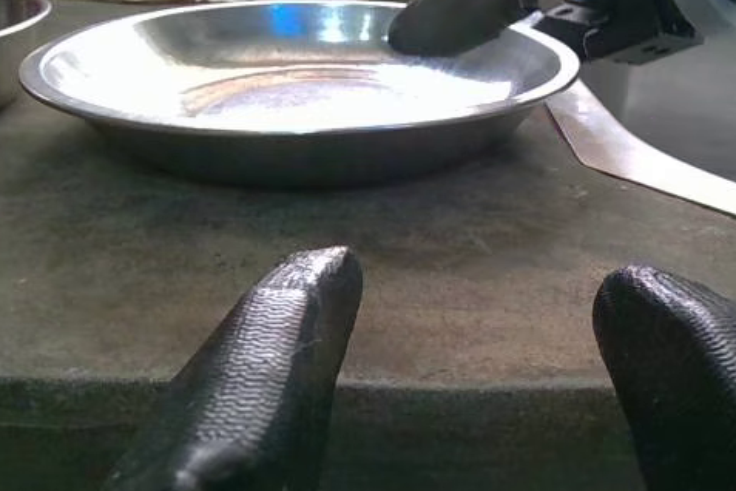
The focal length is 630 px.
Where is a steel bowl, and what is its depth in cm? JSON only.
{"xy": [250, 93], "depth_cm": 26.4}
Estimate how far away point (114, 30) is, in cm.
24.5
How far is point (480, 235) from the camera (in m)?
0.167
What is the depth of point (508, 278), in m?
0.148
